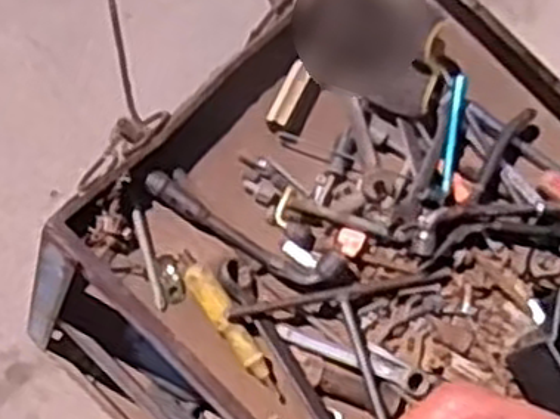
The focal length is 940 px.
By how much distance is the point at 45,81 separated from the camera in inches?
56.50

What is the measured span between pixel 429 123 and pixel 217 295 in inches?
9.16

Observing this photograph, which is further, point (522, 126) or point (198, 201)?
point (522, 126)

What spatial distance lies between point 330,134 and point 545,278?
0.206 m

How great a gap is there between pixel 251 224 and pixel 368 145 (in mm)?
120

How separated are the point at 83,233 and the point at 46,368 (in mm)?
673

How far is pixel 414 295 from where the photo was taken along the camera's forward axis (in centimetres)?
78.3

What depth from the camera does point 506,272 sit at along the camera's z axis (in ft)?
2.642

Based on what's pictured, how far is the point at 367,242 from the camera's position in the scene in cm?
77.7

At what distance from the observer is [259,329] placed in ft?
2.427

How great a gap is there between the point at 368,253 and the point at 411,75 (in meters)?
0.149

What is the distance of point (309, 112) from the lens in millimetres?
805

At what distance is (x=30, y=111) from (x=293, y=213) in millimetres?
767

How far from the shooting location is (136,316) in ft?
2.283

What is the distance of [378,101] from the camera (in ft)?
2.651

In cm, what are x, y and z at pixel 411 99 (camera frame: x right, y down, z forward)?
(10.1, -8.7, 80.2)

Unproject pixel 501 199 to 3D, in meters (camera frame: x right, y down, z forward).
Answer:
(0.176, -0.006, 0.826)

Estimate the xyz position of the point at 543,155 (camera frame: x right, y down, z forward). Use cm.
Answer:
(21.1, -4.3, 84.3)

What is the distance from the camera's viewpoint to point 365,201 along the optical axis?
2.613ft
